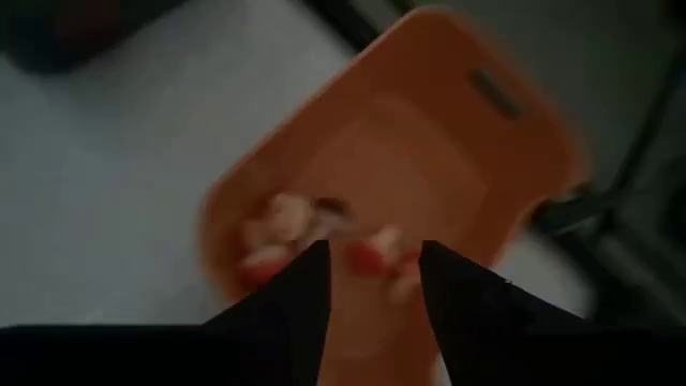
Operator: What's the actual width across the red radish at 372,253? [mm]
Robot: 26 mm
Operator: How far away does the red radish at 372,253 sit from the point where this was shot? [mm]
Robot: 216 mm
Operator: How long is the red radish at 372,253 physically? [mm]
Robot: 36 mm
